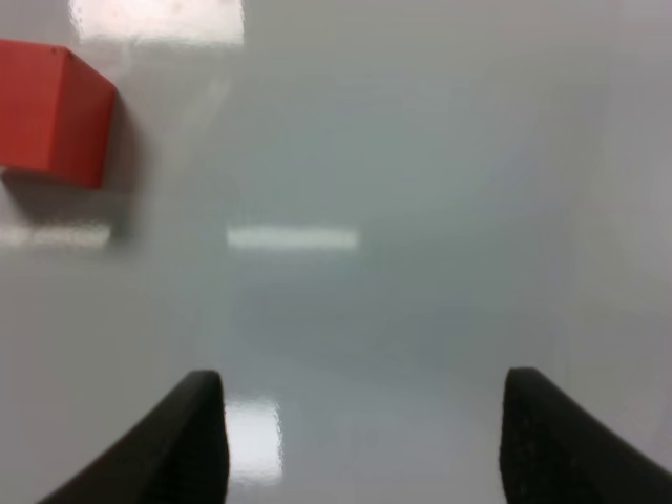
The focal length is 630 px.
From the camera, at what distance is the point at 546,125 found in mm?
752

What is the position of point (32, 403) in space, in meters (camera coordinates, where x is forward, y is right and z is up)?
(0.703, -0.332, -0.162)

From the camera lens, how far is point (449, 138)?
0.742 m

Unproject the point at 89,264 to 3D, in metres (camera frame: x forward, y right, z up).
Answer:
(0.708, -0.271, -0.009)

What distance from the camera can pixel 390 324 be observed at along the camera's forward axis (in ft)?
2.414

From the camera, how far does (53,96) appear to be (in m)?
0.603

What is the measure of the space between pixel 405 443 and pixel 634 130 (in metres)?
0.459

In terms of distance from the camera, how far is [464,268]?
744 mm

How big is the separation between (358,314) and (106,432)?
0.310 metres

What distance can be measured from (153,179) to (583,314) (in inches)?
20.63

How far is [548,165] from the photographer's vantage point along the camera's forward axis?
75.2 cm

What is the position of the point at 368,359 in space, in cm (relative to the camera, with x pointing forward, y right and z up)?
(73.4, 4.0, -12.0)

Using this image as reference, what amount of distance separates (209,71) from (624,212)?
0.513 m

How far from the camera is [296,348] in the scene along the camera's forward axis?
72.7 cm

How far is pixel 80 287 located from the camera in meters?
0.707

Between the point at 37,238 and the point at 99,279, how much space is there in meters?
0.080

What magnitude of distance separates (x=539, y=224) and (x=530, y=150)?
0.286 ft

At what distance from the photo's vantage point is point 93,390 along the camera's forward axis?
708 mm
